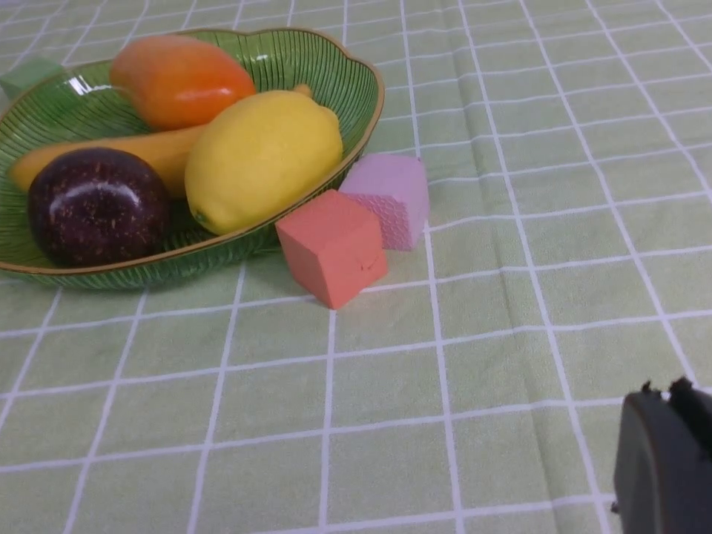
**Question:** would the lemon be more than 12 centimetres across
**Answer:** no

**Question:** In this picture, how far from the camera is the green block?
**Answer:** roughly 47.9 centimetres

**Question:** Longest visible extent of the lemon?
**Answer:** roughly 8.6 centimetres

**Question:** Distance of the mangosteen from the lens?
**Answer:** roughly 30.7 centimetres

